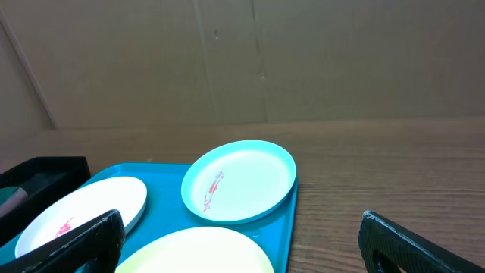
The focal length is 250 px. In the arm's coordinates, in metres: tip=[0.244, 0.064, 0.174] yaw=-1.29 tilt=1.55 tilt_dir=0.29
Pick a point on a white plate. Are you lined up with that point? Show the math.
White plate: pixel (117, 192)
Where the gripper would land if it went straight down: below the image
Gap right in the image: about -0.256 m
Gap up in the image: about 0.280 m
Image right, in the arm's axes = (cos(yaw), sin(yaw)) = (cos(-1.29), sin(-1.29)) = (0.277, -0.961)
Image up, in the arm's axes = (-sin(yaw), cos(yaw)) = (0.961, 0.277)
Move = gap right * image right + gap up * image up = -0.256 * (0.277, -0.961) + 0.280 * (0.961, 0.277) = (0.198, 0.324) m
New position = tip + move = (0.244, 0.064) + (0.198, 0.324) = (0.442, 0.388) m
Length of the move = sqrt(0.198^2 + 0.324^2) = 0.380 m
Lined up (within 0.02 m)? 0.380 >= 0.02, so no
